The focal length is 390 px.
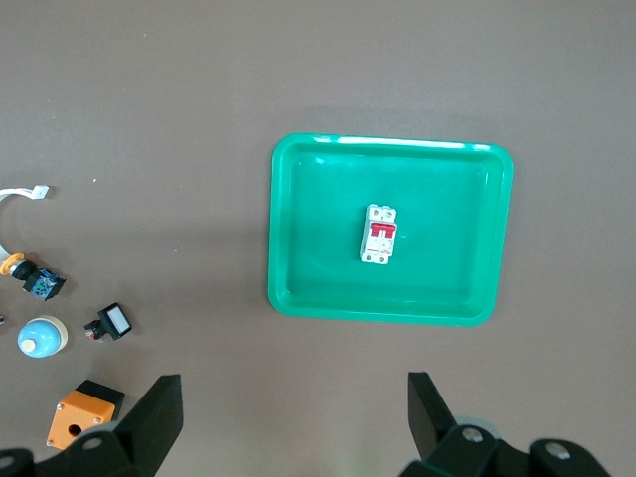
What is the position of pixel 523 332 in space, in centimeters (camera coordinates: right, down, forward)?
(31.3, 14.2, 58.9)

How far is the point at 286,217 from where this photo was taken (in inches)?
22.02

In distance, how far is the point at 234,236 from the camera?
579mm

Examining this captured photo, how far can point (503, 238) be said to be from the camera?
21.22 inches

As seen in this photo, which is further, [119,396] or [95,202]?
[119,396]

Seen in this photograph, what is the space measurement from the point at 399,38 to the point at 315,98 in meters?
0.141

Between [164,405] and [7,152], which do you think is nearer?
[164,405]

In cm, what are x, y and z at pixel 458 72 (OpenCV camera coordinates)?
(19.1, -23.3, 52.8)

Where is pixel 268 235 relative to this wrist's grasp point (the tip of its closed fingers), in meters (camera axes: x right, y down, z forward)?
(-0.066, -0.067, 0.412)

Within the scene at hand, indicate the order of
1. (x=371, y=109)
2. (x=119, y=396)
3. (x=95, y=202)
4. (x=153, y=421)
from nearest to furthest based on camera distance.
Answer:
(x=153, y=421) < (x=371, y=109) < (x=95, y=202) < (x=119, y=396)

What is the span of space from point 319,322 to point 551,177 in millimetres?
401

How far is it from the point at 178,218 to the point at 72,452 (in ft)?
1.665

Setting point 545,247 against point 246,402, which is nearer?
point 545,247

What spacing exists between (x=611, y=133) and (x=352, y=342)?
47.9 cm

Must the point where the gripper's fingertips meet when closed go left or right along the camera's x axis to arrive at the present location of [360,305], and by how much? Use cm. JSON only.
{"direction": "right", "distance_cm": 7.0}

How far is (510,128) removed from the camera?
1.766 ft

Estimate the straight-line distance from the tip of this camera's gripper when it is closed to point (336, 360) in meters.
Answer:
0.463

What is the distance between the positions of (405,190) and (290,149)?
0.176 meters

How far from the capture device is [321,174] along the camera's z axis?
1.837ft

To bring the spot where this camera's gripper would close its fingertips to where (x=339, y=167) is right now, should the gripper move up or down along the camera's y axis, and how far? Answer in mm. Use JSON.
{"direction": "up", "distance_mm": 165}

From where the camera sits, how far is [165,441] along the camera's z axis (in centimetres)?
13.3

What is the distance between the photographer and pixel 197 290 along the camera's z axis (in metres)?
0.595

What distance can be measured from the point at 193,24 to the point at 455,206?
45.1 cm

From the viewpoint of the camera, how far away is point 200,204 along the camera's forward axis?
572mm

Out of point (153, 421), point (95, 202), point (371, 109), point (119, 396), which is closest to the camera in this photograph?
point (153, 421)

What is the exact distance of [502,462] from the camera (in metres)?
0.098

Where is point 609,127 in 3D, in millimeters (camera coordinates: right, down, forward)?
(405, -158, 533)
